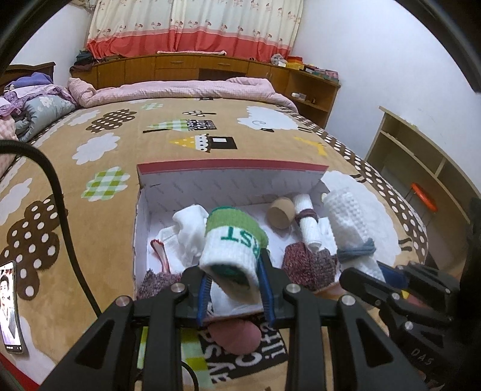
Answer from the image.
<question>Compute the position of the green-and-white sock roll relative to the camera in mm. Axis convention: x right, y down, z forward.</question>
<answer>[2, 18, 98]</answer>
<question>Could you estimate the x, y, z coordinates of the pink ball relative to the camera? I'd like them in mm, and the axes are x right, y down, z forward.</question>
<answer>[5, 119, 138]</answer>
